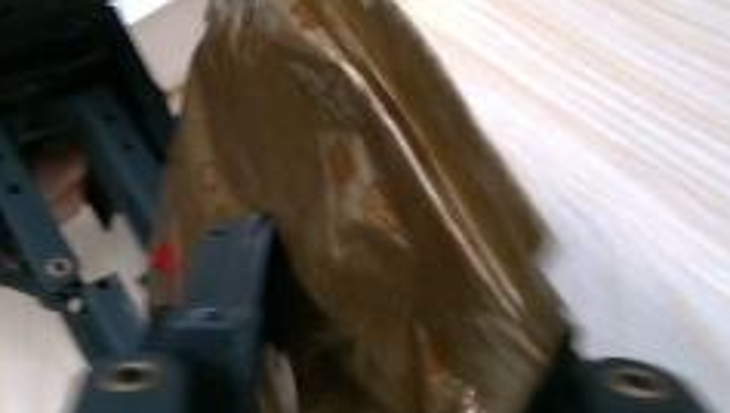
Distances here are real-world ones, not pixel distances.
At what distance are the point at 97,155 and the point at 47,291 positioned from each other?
44 mm

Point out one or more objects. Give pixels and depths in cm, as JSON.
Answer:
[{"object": "bag", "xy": [349, 189], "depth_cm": 8.7}]

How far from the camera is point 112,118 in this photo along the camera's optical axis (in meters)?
0.185

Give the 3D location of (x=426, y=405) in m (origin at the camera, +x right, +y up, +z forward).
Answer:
(0.007, -0.023, 0.079)

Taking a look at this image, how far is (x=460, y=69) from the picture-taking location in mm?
297

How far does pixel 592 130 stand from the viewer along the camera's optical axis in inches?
10.09

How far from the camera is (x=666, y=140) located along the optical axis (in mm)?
245

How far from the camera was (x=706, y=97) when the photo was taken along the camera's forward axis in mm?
253

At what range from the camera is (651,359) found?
0.198 metres

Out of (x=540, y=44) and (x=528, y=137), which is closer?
(x=528, y=137)

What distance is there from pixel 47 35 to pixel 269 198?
0.371 ft

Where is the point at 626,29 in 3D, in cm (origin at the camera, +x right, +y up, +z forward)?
(10.4, 7.1, 28.6)

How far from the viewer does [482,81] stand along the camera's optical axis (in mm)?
289

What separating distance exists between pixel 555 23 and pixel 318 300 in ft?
0.797

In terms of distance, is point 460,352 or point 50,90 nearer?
point 460,352

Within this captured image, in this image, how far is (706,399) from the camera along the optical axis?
0.188 meters

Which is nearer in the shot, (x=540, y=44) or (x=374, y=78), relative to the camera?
(x=374, y=78)

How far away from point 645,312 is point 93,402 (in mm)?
182
